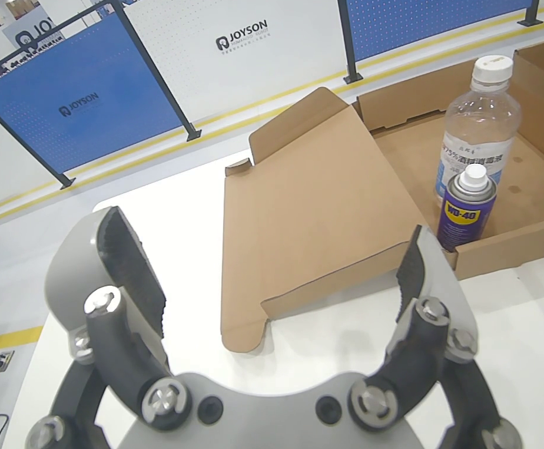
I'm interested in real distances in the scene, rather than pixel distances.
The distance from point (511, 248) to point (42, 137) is 330 centimetres.
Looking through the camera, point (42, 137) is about 244 centimetres away.
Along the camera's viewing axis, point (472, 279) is 31 centimetres out.
